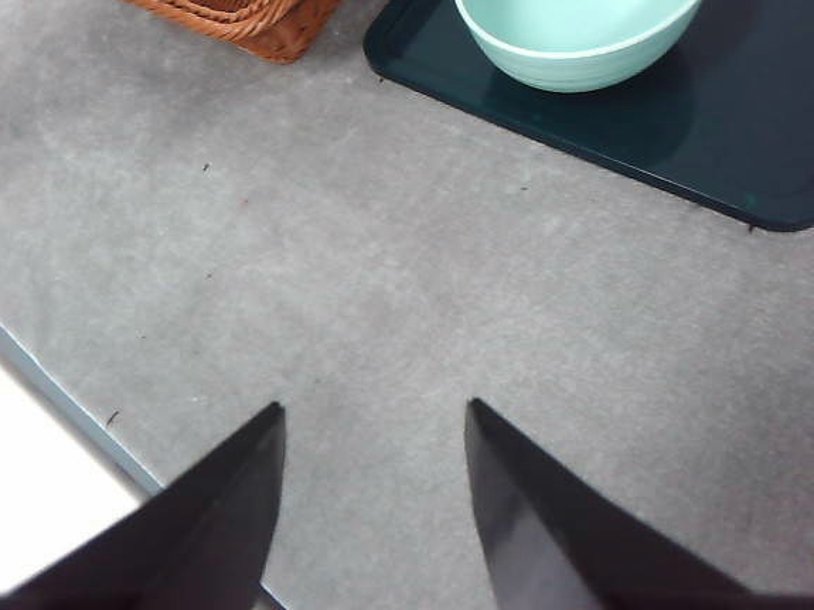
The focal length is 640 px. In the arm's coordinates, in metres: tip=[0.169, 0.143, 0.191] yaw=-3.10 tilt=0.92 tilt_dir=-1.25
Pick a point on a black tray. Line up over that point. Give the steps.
Black tray: at (711, 128)
Going straight down, the gripper lands at: (511, 529)
Gap right in the image ≈ 0.113 m
Gap up in the image ≈ 0.175 m
Image right, in the arm's axes = (cos(yaw), sin(yaw)) = (cos(-3.10), sin(-3.10)) = (-0.999, -0.042)
Image up, in the arm's axes = (-sin(yaw), cos(yaw)) = (0.042, -0.999)
Move = gap right · image right + gap up · image up = 0.113 · (-0.999, -0.042) + 0.175 · (0.042, -0.999) = (-0.106, -0.180) m
New position = tip + move = (0.169, 0.143) + (-0.106, -0.180) = (0.063, -0.037) m
Distance to move = √((-0.106)² + (-0.180)²) = 0.209 m
Lined up already (within 0.02 m)? 0.209 ≥ 0.02, so no
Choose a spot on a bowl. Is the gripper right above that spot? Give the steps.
Bowl: at (569, 9)
Going straight down, the gripper lands at: (511, 529)
Gap right in the image ≈ 0.061 m
Gap up in the image ≈ 0.268 m
Image right, in the arm's axes = (cos(yaw), sin(yaw)) = (cos(-3.10), sin(-3.10)) = (-0.999, -0.042)
Image up, in the arm's axes = (-sin(yaw), cos(yaw)) = (0.042, -0.999)
Move = gap right · image right + gap up · image up = 0.061 · (-0.999, -0.042) + 0.268 · (0.042, -0.999) = (-0.050, -0.270) m
New position = tip + move = (0.169, 0.143) + (-0.050, -0.270) = (0.119, -0.127) m
Distance to move = √((-0.050)² + (-0.270)²) = 0.275 m
Lined up (within 0.02 m)? 0.275 ≥ 0.02, so no
